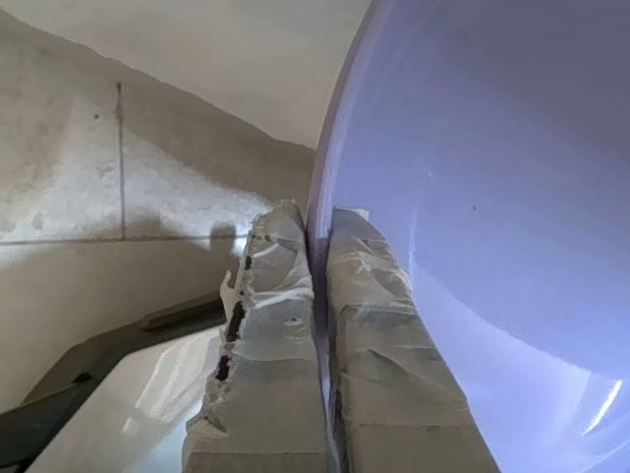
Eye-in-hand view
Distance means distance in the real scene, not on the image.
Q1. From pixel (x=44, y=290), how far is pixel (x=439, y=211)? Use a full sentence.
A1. Measured in 3D, the distance from pixel (x=44, y=290) to pixel (x=439, y=211) is 53 centimetres.

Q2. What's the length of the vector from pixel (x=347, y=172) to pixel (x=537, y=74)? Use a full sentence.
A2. A straight line from pixel (x=347, y=172) to pixel (x=537, y=74) would be 6 centimetres long.

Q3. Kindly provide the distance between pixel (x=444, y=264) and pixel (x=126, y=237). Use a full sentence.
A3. The straight-line distance between pixel (x=444, y=264) and pixel (x=126, y=237) is 50 centimetres.

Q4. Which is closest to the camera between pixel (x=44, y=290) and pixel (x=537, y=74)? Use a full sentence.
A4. Depth-wise, of pixel (x=44, y=290) and pixel (x=537, y=74), the nearer is pixel (x=537, y=74).

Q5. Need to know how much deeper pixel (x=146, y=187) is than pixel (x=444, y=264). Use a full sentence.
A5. The extra depth of pixel (x=146, y=187) over pixel (x=444, y=264) is 46 centimetres.

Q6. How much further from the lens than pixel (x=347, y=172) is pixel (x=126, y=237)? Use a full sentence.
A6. The difference in camera distance, pixel (x=126, y=237) minus pixel (x=347, y=172), is 48 centimetres.

